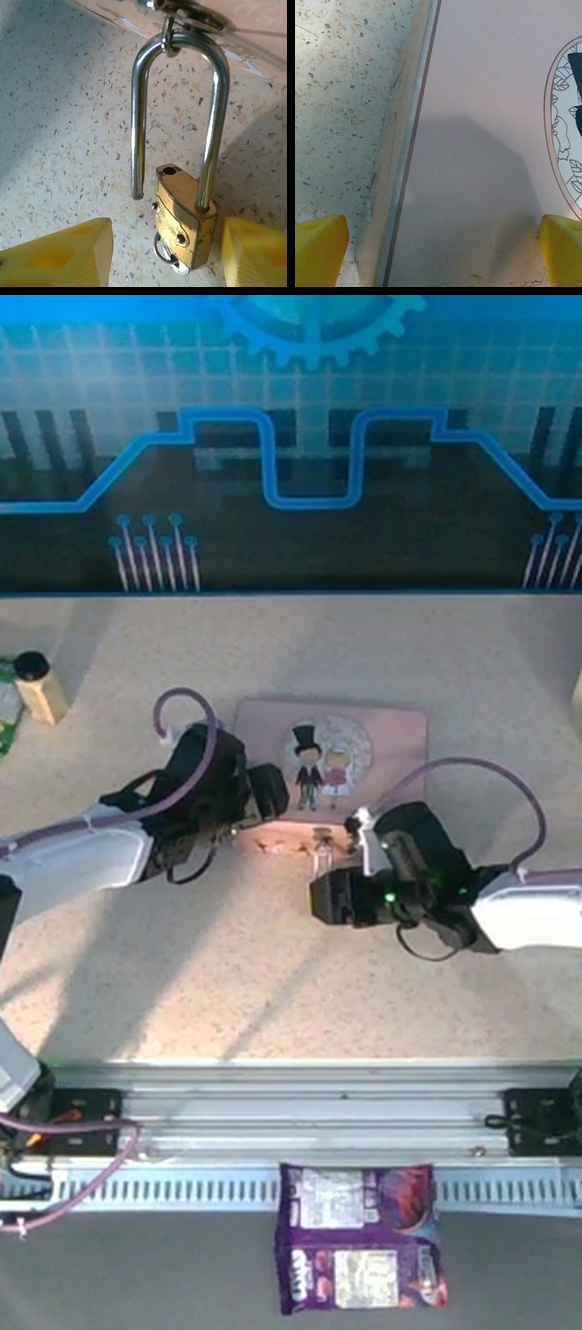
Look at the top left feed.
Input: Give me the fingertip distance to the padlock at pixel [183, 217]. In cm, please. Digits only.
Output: 0.8
